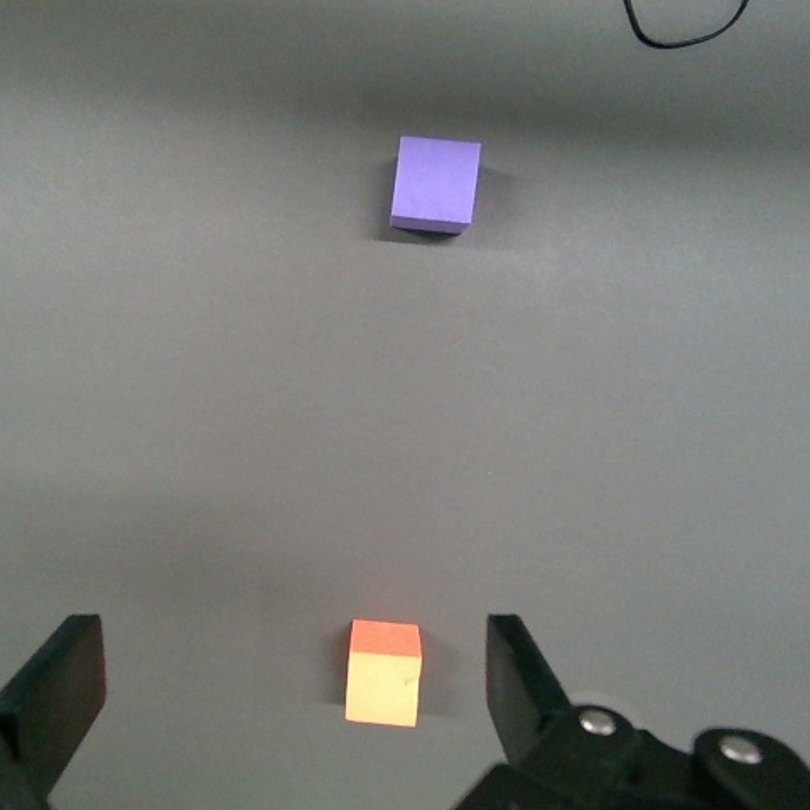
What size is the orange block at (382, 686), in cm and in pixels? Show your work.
True span ~ 8.5 cm
Endpoints: (380, 725), (387, 622)
Apparent span = sqrt((387 - 380)**2 + (725 - 622)**2) = 103 px
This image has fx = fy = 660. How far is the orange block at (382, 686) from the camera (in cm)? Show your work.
Distance from the camera = focal length * true span / apparent span = 660 * 8.5 / 103 = 54.5 cm
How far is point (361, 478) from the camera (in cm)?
58.8
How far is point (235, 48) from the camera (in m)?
0.554
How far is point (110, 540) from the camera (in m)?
0.616
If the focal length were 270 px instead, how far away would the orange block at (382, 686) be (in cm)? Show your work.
Distance from the camera = focal length * true span / apparent span = 270 * 8.5 / 103 = 22.3 cm
